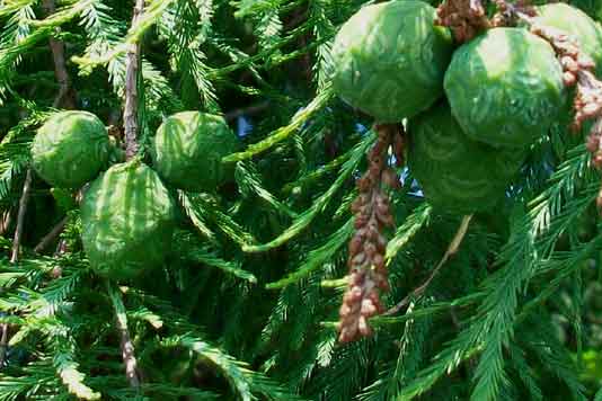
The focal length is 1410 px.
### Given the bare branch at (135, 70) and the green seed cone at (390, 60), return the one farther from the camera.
The bare branch

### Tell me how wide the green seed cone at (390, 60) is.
1.0 inches

